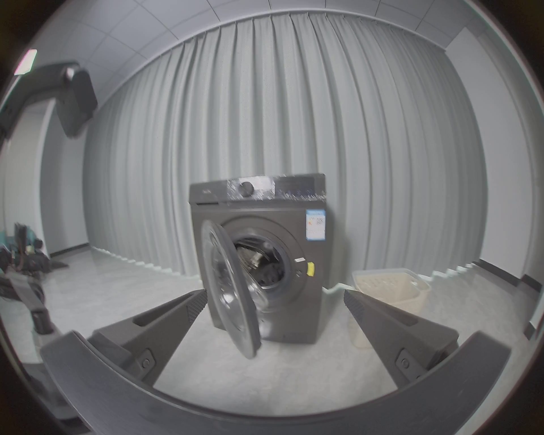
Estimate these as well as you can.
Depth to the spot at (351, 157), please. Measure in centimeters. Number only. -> 95.9
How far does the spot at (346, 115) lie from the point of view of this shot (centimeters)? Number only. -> 90.0
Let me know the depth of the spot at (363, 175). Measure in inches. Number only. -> 37.5
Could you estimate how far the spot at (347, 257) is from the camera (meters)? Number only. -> 1.076
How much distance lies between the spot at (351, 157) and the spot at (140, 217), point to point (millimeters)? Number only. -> 2255
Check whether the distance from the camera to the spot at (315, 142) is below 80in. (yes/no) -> yes
